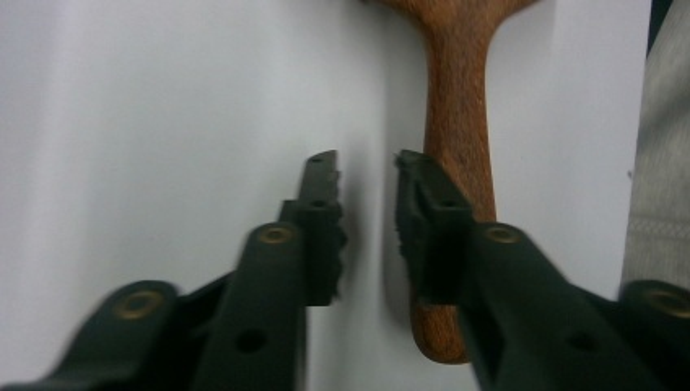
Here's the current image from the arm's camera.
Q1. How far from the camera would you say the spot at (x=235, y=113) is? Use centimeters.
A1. about 12 cm

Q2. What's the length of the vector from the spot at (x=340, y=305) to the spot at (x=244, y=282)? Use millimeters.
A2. about 72 mm

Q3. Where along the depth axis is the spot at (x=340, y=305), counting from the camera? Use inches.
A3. about 5 in

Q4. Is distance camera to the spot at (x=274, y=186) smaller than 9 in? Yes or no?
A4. yes

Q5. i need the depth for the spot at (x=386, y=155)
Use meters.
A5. about 0.13 m

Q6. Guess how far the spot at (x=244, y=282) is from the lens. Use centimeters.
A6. about 6 cm

